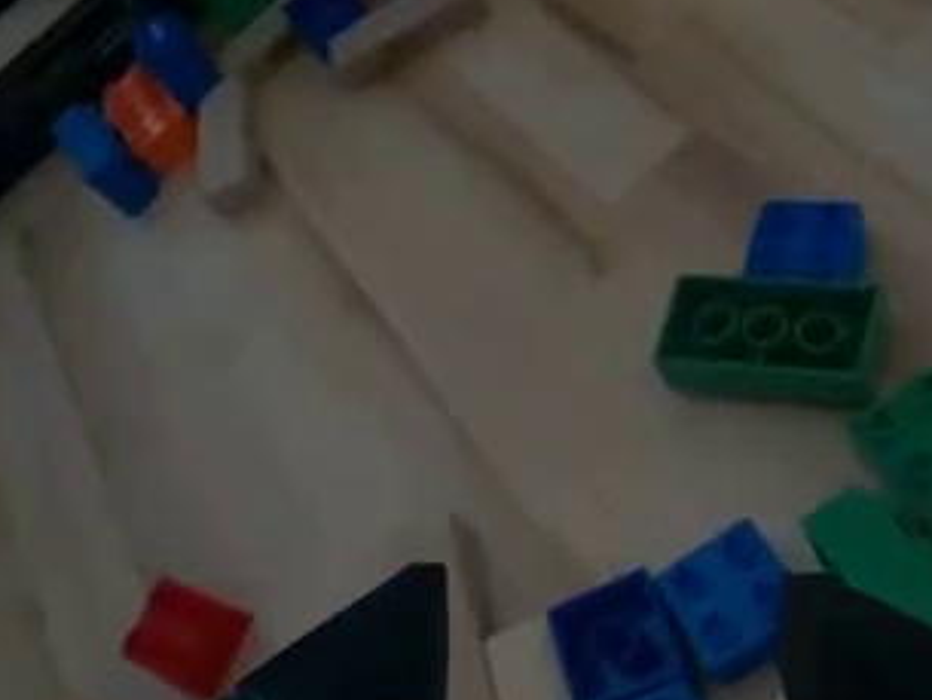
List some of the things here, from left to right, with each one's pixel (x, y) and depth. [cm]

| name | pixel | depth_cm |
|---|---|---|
| orange toy brick | [139, 105] | 49.6 |
| red toy brick | [187, 637] | 34.2 |
| green toy brick | [722, 337] | 30.2 |
| blue toy brick | [722, 597] | 27.0 |
| blue toy brick | [789, 239] | 31.0 |

